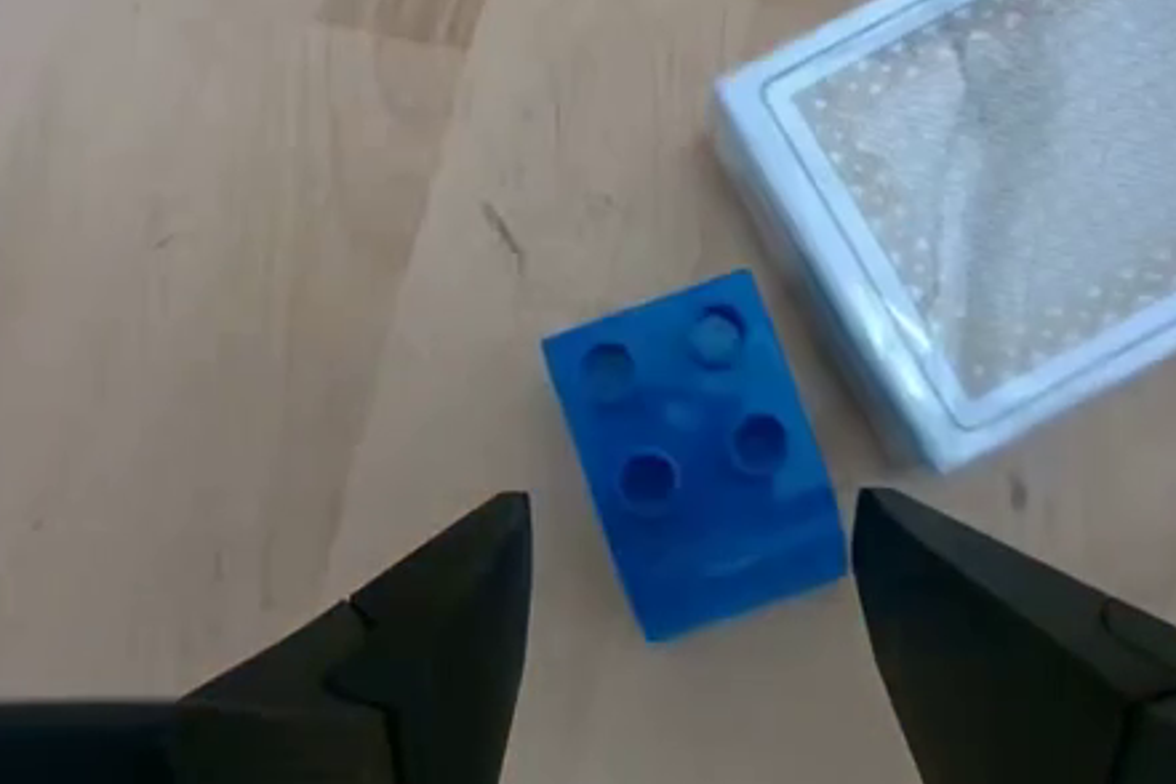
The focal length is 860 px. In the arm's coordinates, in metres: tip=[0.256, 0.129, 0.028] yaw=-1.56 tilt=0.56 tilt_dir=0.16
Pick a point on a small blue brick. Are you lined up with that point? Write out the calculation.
Small blue brick: pixel (700, 449)
Spot straight below the gripper: (690, 523)
Offset right in the image: about 0.002 m
Offset up in the image: about 0.010 m
Image right, in the arm's axes = (cos(yaw), sin(yaw)) = (cos(-1.56), sin(-1.56)) = (0.011, -1.000)
Image up, in the arm's axes = (-sin(yaw), cos(yaw)) = (1.000, 0.011)
Move = offset right * image right + offset up * image up = 0.002 * (0.011, -1.000) + 0.010 * (1.000, 0.011) = (0.010, -0.002) m
New position = tip + move = (0.256, 0.129) + (0.010, -0.002) = (0.266, 0.127) m
Length of the move = sqrt(0.010^2 + (-0.002)^2) = 0.010 m
Lined up (within 0.02 m)? 0.010 < 0.02, so yes
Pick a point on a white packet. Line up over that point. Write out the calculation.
White packet: pixel (1084, 158)
Spot straight below the gripper: (690, 523)
Offset right in the image: about 0.058 m
Offset up in the image: about 0.051 m
Image right, in the arm's axes = (cos(yaw), sin(yaw)) = (cos(-1.56), sin(-1.56)) = (0.011, -1.000)
Image up, in the arm's axes = (-sin(yaw), cos(yaw)) = (1.000, 0.011)
Move = offset right * image right + offset up * image up = 0.058 * (0.011, -1.000) + 0.051 * (1.000, 0.011) = (0.052, -0.057) m
New position = tip + move = (0.256, 0.129) + (0.052, -0.057) = (0.308, 0.072) m
Length of the move = sqrt(0.052^2 + (-0.057)^2) = 0.077 m
Lined up before the move (within 0.02 m)? 0.077 >= 0.02, so no
